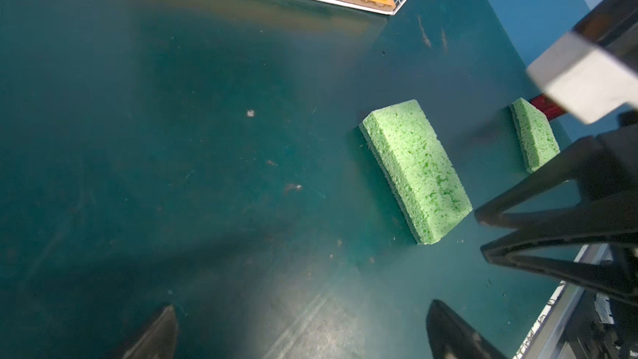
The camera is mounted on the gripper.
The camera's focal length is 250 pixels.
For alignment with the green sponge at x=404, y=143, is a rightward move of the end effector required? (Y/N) Y
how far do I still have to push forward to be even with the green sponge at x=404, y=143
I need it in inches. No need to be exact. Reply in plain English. The axial distance from the jaws to the green sponge at x=404, y=143 is 6 inches.
